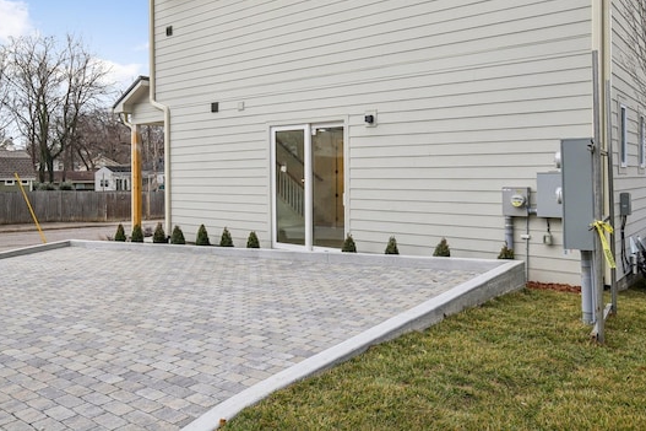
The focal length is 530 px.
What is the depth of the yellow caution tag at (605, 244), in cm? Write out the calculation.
Edge pixels: (596, 220), (615, 269)
True size ≈ 39.6 cm
Size in the image = √((615 − 596)² + (269 − 220)²) = 53 px
Distance from the camera = focal length × true size / size in the image = 530 × 39.6 / 53 = 396.0 cm
